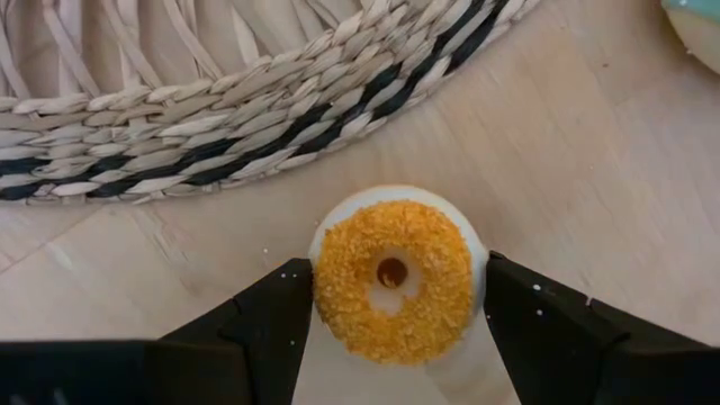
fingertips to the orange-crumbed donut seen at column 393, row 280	12mm
